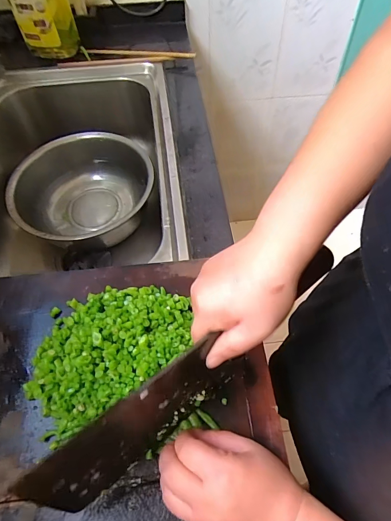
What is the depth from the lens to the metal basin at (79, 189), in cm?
69.5
